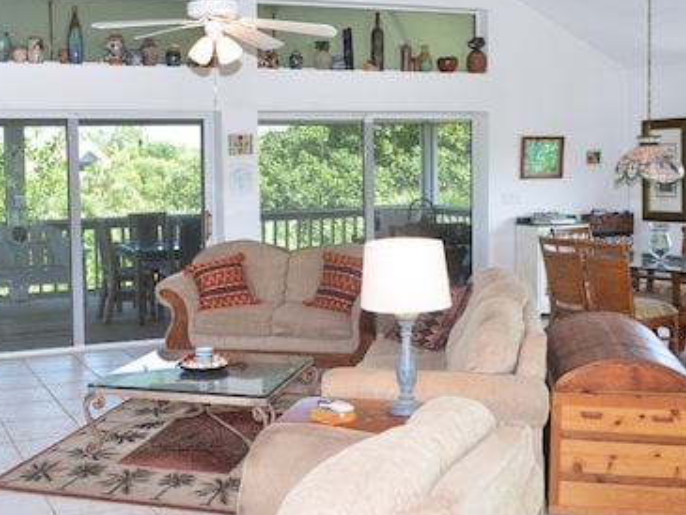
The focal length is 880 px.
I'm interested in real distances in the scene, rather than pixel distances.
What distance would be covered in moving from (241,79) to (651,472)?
516 cm

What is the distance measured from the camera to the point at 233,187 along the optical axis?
8.10 metres

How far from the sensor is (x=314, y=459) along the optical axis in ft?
9.84

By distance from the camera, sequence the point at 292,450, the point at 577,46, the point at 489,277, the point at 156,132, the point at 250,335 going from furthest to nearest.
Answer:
the point at 577,46 → the point at 156,132 → the point at 250,335 → the point at 489,277 → the point at 292,450

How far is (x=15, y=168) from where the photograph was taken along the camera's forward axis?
7.37 meters

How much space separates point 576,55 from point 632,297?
3929mm

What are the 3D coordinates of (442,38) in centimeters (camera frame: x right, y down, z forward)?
(103, -228, 920)

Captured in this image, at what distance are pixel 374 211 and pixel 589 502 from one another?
5083 millimetres

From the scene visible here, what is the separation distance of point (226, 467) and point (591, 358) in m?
1.98

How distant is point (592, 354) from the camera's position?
4345 millimetres

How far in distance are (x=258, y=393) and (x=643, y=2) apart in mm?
5880

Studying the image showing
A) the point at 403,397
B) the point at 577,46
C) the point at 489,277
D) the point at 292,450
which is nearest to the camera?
the point at 292,450

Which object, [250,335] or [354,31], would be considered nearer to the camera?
[250,335]

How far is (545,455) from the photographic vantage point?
4500 millimetres

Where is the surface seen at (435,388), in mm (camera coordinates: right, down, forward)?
(397, 571, 3971)

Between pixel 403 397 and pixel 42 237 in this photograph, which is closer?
pixel 403 397

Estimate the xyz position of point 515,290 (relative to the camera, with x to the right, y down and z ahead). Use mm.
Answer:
(930, 174, 4940)

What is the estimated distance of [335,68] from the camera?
8.55 meters

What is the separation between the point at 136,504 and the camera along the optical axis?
4.28m

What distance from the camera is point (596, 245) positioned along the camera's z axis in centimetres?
696

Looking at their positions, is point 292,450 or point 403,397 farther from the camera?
point 403,397

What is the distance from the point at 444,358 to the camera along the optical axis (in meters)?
5.30

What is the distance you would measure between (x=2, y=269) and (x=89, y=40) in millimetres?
2166
